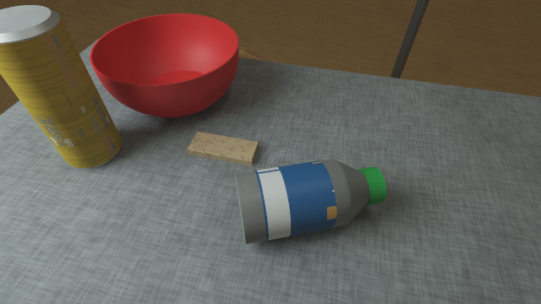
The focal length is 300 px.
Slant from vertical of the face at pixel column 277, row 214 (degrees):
39
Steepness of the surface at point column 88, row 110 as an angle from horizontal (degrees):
90
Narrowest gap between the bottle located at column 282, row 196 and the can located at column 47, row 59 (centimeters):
13.2
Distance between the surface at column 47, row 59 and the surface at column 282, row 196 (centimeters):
18.9
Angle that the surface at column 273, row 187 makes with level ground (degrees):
9
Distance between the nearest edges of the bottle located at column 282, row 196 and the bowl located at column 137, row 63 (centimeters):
10.0
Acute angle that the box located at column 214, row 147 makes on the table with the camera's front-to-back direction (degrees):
78
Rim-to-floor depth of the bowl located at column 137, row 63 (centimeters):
6.1
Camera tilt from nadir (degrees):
43
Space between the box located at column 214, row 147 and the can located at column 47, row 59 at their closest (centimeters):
6.7
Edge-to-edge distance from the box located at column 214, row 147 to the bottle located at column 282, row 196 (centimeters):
3.7
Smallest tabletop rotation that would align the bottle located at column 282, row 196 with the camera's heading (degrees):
77
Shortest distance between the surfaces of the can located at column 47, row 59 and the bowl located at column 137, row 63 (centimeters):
1.3
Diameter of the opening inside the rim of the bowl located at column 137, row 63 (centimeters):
14.9
